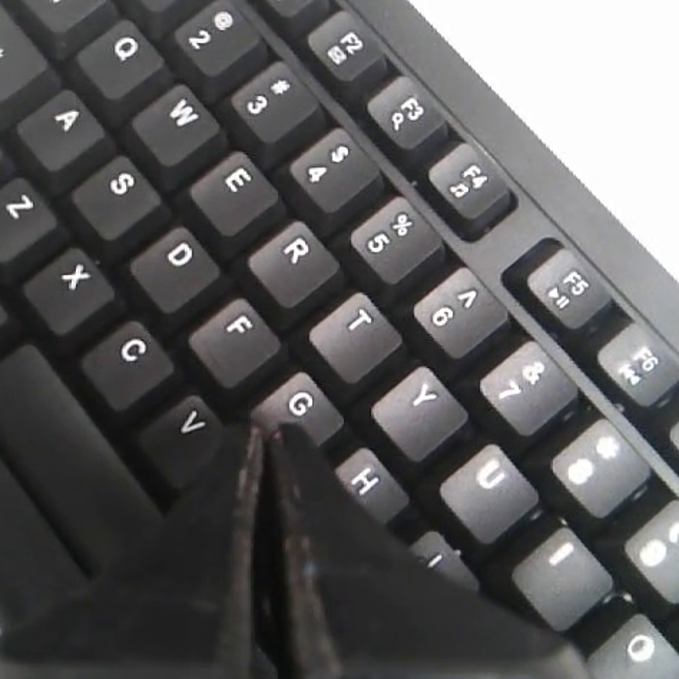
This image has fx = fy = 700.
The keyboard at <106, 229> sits 64 millimeters from the gripper's fingertips.
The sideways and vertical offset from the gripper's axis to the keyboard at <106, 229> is 31 millimeters to the left and 40 millimeters up.
